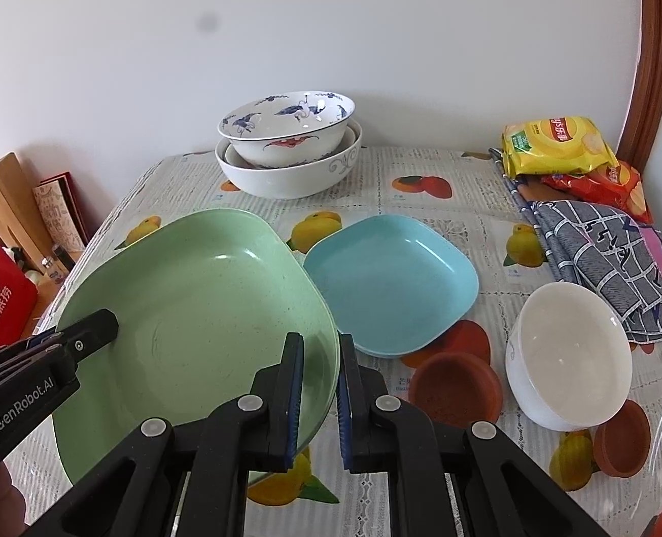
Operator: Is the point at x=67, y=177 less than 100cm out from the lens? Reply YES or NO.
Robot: YES
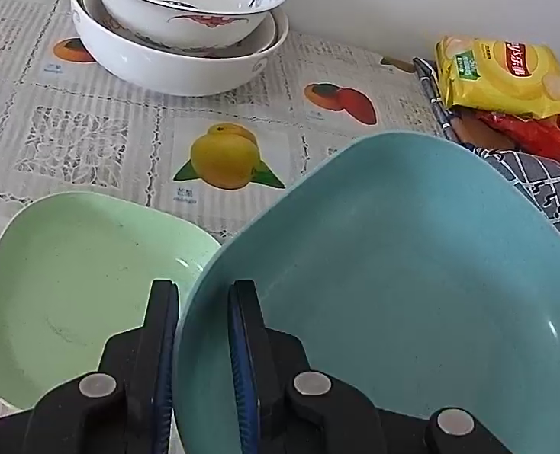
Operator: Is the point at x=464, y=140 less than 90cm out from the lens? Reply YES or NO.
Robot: YES
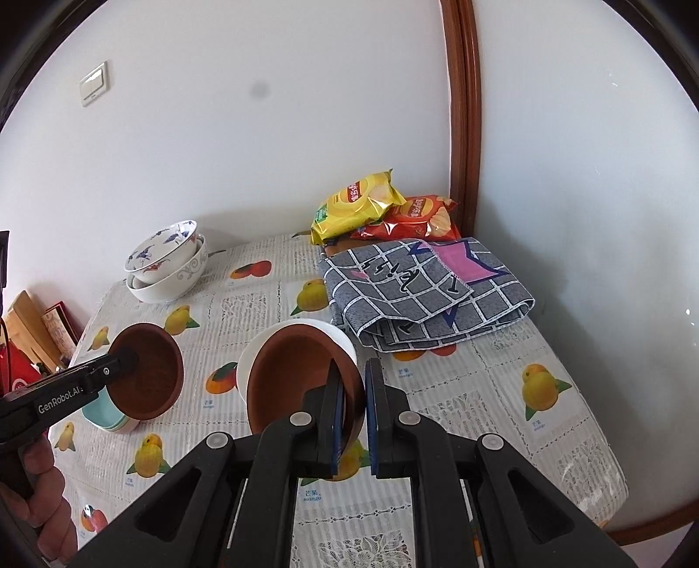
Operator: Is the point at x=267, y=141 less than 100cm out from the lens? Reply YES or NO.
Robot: YES
